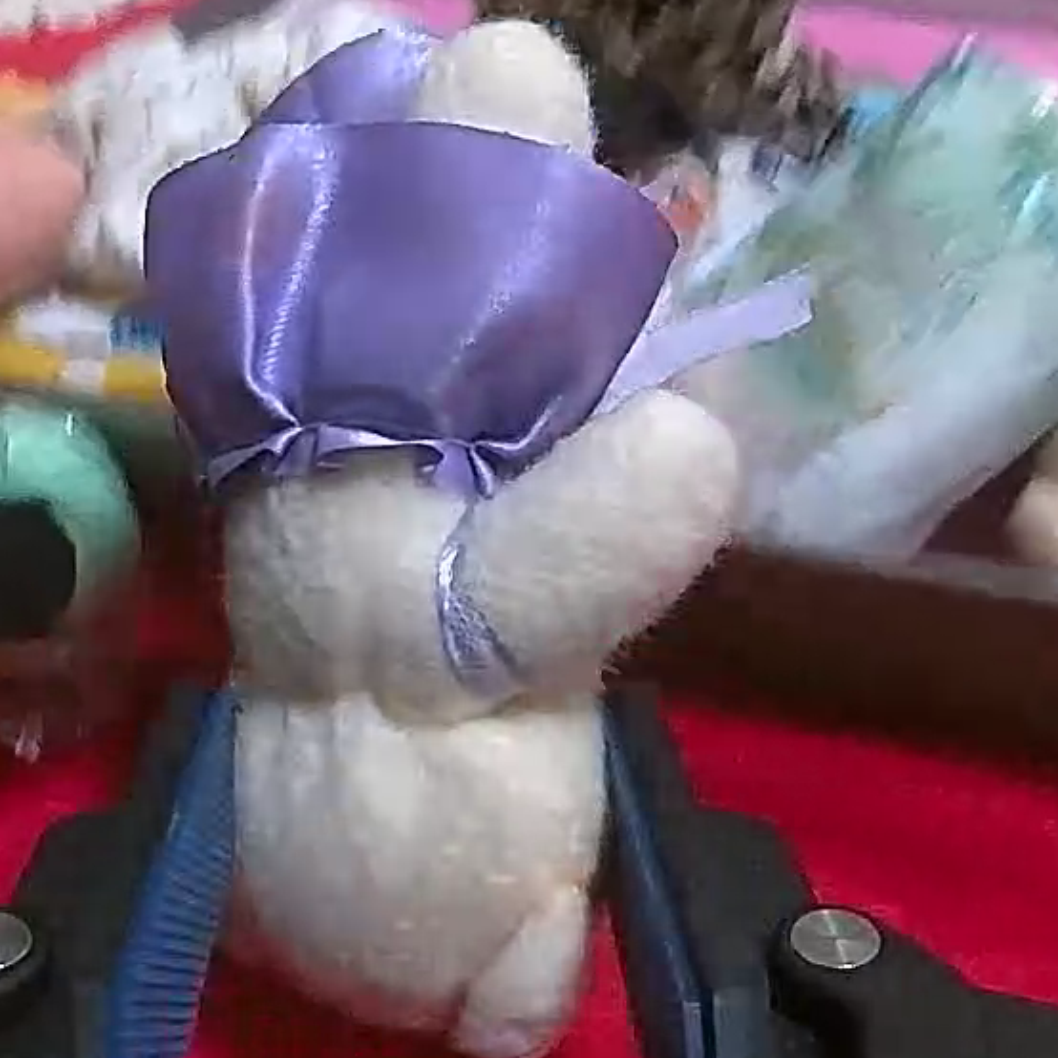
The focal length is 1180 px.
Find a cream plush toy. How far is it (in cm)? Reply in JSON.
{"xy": [405, 295], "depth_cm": 10.5}
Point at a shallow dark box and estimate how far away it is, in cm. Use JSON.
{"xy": [999, 655], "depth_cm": 13.4}
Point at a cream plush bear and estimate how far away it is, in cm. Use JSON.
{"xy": [417, 785], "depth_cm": 10.3}
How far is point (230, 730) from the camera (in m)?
0.115
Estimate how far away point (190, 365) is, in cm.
11.4
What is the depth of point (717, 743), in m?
0.158
